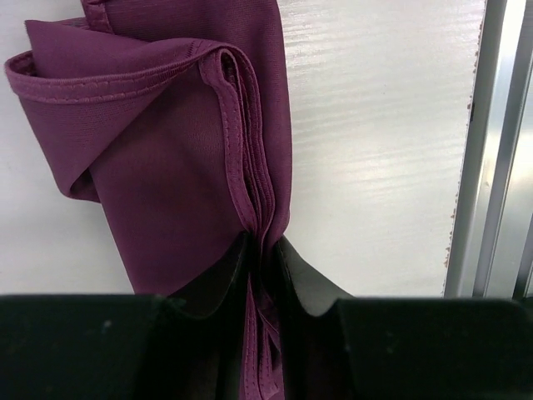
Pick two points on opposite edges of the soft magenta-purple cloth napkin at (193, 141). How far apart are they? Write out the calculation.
True size: about 9.6 cm
Edges: (45, 154), (289, 133)
Apparent size = sqrt((289 - 45)^2 + (154 - 133)^2) = 245 px
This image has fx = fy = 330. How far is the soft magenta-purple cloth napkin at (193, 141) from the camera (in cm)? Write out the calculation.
Distance from the camera = focal length * true size / apparent size = 330 * 9.6 / 245 = 12.9 cm
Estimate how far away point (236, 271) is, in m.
0.098
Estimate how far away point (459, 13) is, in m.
0.146
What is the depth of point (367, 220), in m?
0.179
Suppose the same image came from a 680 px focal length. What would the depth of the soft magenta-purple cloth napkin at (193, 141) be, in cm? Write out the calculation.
Distance from the camera = focal length * true size / apparent size = 680 * 9.6 / 245 = 26.6 cm
